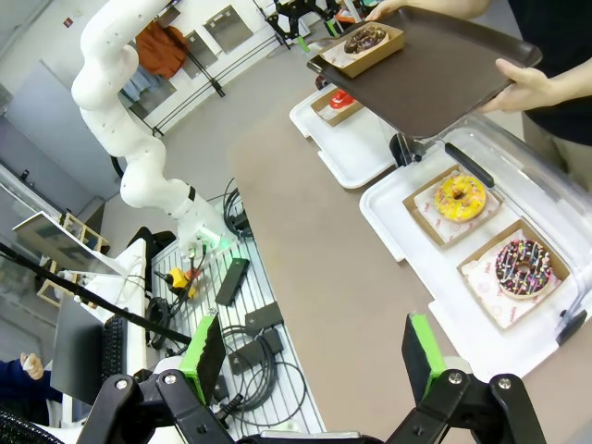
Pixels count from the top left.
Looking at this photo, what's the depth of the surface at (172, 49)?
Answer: about 323.6 cm
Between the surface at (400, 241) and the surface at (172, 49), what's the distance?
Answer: about 369.0 cm
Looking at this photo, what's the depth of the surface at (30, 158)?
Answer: about 351.8 cm
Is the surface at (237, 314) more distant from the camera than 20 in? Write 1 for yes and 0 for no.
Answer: 1
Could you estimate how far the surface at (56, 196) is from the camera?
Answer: about 393.7 cm
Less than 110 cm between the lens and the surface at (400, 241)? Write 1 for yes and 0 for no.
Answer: 1
